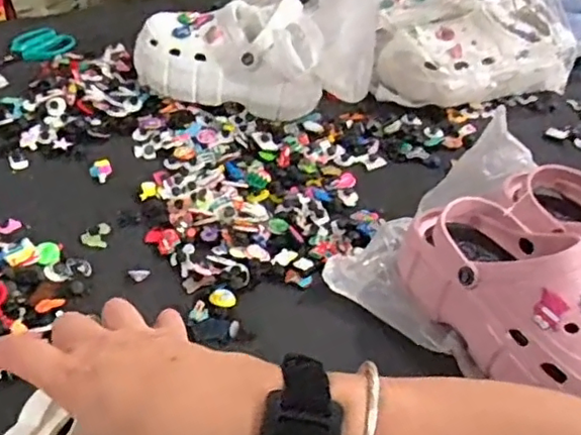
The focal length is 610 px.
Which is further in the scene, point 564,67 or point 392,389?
point 564,67

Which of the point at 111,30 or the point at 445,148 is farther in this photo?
the point at 111,30

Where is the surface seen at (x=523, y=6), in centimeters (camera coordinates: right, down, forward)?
(32.6, -29.5, 87.2)

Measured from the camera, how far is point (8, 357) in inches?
12.52

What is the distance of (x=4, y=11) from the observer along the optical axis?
3.285ft

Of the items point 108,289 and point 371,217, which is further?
point 371,217

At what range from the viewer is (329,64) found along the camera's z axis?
749mm

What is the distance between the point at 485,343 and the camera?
0.515 metres

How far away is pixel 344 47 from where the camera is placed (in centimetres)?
74.0

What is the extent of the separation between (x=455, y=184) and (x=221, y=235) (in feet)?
0.835

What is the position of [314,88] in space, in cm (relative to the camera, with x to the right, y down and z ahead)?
(3.0, -15.9, 76.0)

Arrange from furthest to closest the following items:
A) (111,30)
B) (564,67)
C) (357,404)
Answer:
(111,30) > (564,67) > (357,404)

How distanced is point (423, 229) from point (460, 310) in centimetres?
8.3

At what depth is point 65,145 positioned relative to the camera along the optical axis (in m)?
0.722

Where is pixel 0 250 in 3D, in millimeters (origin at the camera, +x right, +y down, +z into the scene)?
(-278, 32, 578)

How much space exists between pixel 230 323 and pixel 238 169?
8.93 inches

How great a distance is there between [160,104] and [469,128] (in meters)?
0.408

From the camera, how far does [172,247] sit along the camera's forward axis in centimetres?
60.6

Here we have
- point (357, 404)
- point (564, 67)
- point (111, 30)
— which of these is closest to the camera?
point (357, 404)

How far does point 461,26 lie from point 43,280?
638mm

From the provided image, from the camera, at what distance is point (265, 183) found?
696mm

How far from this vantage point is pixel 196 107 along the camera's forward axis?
793 mm

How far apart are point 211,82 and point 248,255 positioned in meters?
0.267
